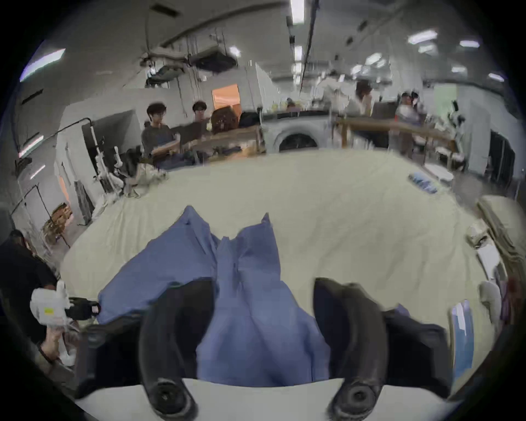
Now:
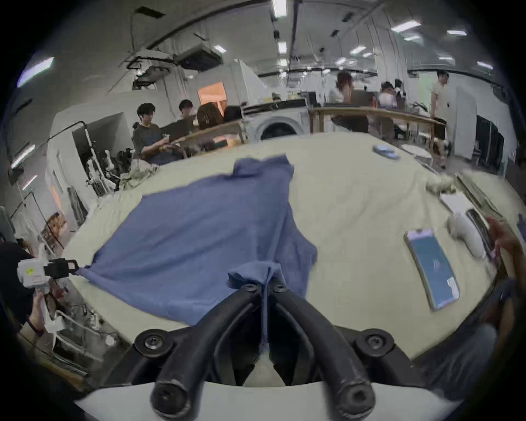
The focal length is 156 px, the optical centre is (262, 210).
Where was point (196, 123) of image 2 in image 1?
[209, 127]
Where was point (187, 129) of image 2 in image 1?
[199, 132]
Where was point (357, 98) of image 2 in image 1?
[380, 111]
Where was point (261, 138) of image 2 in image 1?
[280, 147]
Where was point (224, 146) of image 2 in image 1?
[238, 152]
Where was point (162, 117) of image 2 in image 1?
[174, 117]
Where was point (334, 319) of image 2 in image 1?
out of view
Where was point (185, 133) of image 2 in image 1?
[197, 137]
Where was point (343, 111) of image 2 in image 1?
[367, 125]
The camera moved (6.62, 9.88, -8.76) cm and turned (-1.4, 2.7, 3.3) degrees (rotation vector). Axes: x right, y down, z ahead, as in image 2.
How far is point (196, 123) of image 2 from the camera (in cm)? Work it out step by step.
In image 1: (209, 127)
Lens distortion: too large to triangulate
Estimated depth ≈ 126.6 cm
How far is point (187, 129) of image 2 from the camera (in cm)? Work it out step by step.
In image 1: (199, 132)
Lens distortion: too large to triangulate
Estimated depth ≈ 143.5 cm
